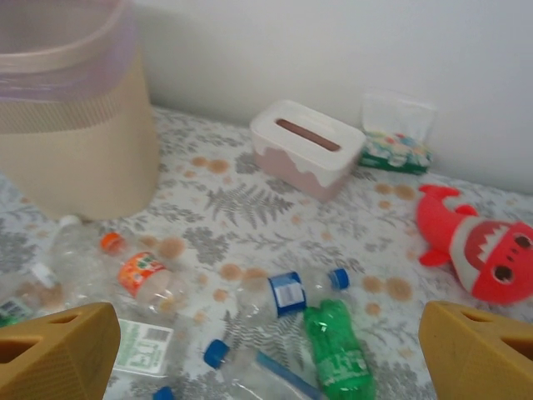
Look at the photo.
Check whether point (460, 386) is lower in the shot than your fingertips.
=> yes
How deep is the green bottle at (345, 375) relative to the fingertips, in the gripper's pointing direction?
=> 16.9 centimetres
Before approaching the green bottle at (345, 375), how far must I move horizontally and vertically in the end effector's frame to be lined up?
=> 8.6 centimetres to the right / 26.3 centimetres down
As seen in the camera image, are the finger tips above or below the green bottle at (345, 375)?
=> above
